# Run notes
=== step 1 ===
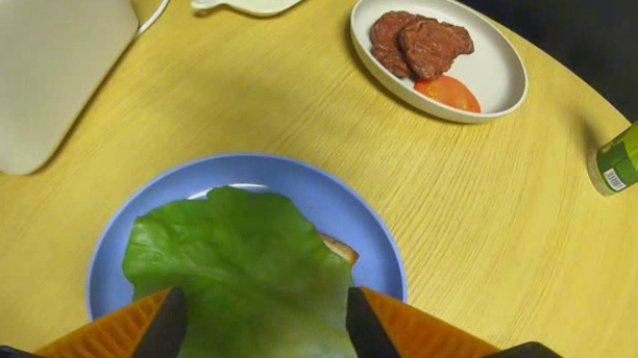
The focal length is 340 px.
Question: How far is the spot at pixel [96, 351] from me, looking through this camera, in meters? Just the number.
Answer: 0.079

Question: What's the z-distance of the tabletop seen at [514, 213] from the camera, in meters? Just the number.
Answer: 0.269

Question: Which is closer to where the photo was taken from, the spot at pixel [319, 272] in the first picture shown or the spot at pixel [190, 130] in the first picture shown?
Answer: spot at pixel [319, 272] in the first picture shown

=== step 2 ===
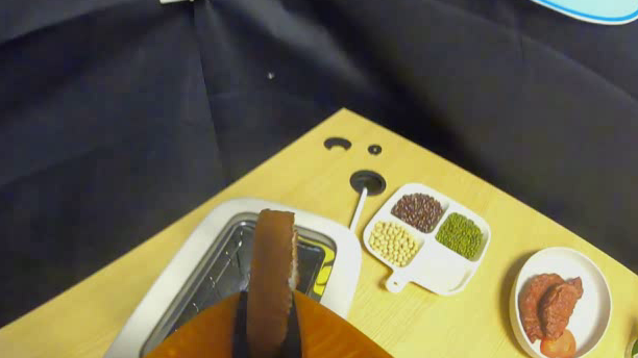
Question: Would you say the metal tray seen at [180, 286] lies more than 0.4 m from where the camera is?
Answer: No

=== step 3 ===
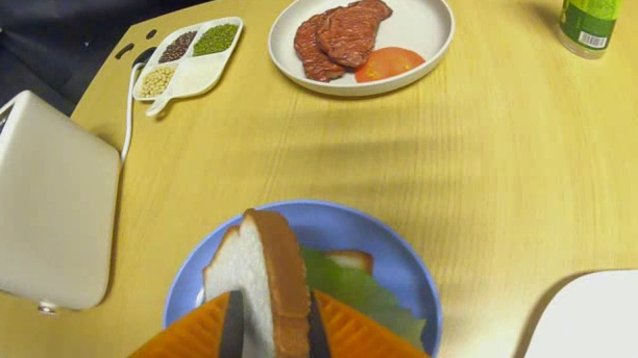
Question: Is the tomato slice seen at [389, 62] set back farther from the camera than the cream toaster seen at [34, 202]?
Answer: Yes

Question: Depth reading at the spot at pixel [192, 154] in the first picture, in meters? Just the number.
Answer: 0.253

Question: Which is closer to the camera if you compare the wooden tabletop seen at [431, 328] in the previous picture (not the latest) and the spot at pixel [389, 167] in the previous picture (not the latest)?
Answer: wooden tabletop seen at [431, 328] in the previous picture (not the latest)

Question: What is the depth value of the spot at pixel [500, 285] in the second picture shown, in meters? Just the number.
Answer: 0.400

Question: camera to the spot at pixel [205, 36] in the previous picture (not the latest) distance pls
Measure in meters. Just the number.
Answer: 0.703

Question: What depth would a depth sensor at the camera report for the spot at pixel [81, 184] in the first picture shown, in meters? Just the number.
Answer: 0.225

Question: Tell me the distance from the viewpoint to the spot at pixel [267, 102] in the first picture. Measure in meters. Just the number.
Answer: 0.285

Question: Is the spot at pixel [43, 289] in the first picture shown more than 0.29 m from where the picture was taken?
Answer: No

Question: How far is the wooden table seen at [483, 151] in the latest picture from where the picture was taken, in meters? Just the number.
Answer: 0.251

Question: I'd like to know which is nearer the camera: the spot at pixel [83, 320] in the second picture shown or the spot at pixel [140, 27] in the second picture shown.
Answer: spot at pixel [83, 320] in the second picture shown

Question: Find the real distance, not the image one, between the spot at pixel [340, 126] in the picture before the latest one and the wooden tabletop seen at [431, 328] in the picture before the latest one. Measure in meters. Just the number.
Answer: 0.439

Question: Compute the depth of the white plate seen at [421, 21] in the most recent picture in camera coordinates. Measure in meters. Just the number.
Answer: 0.332

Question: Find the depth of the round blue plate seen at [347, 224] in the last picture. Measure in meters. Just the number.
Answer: 0.228

